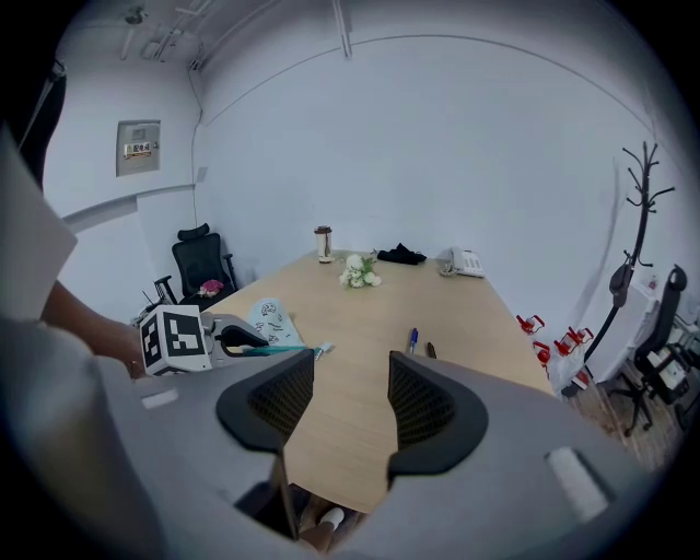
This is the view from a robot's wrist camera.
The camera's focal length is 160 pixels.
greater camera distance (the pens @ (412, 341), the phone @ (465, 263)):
the phone
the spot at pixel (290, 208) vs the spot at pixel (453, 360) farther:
the spot at pixel (290, 208)
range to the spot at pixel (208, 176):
130 cm
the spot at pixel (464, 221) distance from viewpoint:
75 cm
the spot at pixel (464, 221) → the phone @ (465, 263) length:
24 cm
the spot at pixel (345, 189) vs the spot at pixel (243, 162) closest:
the spot at pixel (345, 189)
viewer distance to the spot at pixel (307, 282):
67 cm
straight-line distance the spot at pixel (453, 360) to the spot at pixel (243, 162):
178 cm
